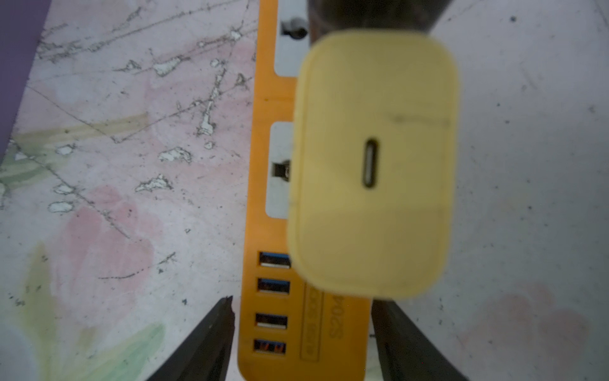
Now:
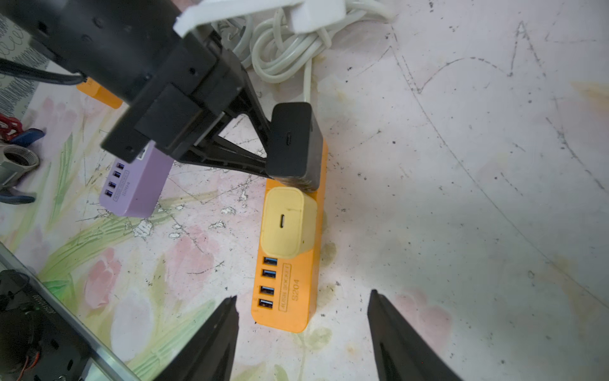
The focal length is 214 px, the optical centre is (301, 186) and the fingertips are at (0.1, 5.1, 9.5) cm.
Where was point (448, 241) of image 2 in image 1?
[596, 202]
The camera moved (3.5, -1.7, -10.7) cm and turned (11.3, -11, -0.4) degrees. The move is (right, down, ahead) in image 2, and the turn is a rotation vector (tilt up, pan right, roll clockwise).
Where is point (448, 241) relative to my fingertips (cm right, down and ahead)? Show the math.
In image 1: (596, 202)
Lens distortion: small
With the camera's turn undone = (596, 202) rotated by (-11.3, 11, 0.4) degrees = (782, 265)
Parallax in x = 782 - 448 = 334 px
Pixels from centre = 782 - 301 = 481 px
Depth = (focal length × move right - pixels from centre × move ahead) / parallax = (214 × 3.5 - 481 × (-10.7)) / 334 = (749 - (-5146.7)) / 334 = 5895.7 / 334 = 17.7 cm
Right of the camera ≈ 12.2 cm
Down from the camera ≈ 4.2 cm
Offset = (right, down, depth) - fingertips = (12.2, 4.2, 17.7) - (0.1, 5.1, 9.5) = (12.1, -0.9, 8.2) cm
Between the fingers? no
